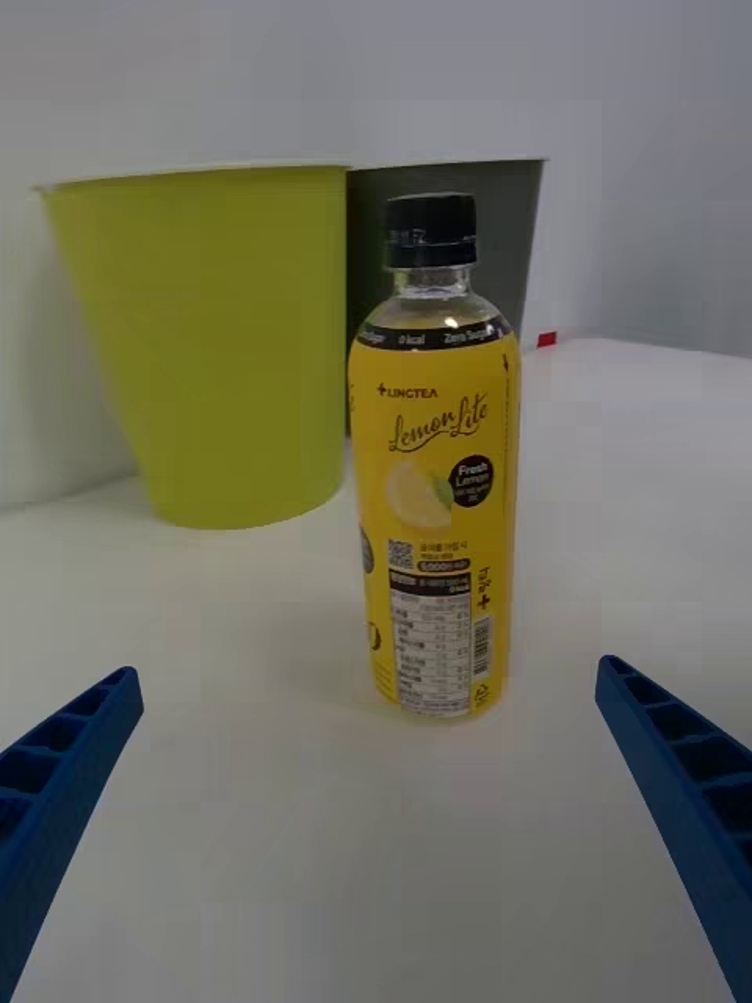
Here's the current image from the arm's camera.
Could you tell me how long the PET bottle at [436, 470] is in the real world, in inches?
Answer: 7.9 in
Would the PET bottle at [436, 470] make it through a 1 in-wide passage? Return a boolean.
Answer: false
What's the distance to the PET bottle at [436, 470] from the camera position, in inches?
Answer: 8.4 in
